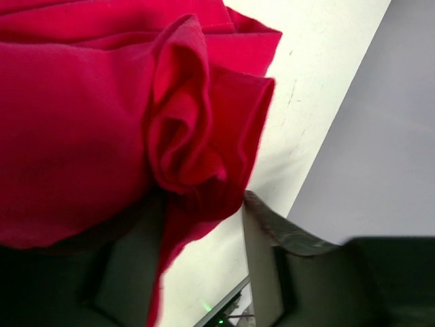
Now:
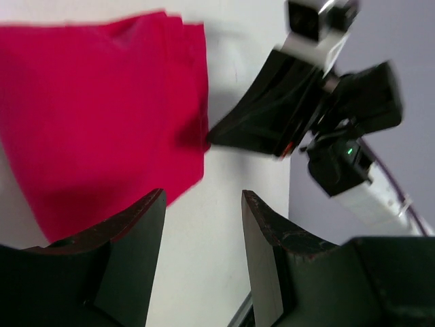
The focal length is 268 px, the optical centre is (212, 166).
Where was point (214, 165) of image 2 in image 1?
hidden
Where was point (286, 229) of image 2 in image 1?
on the gripper
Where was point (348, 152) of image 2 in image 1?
hidden
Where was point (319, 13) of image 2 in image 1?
out of view
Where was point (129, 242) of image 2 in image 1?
on the gripper
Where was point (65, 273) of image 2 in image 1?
on the gripper
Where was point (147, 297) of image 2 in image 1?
on the gripper
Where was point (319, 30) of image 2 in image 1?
out of view
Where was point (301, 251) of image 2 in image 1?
on the gripper
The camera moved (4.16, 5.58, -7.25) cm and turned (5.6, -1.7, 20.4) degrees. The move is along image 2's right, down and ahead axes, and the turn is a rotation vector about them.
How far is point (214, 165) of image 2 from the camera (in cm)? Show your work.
Same point in image 1: hidden, so can't triangulate
Estimated depth: about 40.5 cm
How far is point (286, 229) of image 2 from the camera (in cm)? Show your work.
Same point in image 1: it moves with the camera, so can't triangulate
Estimated depth: about 8.9 cm
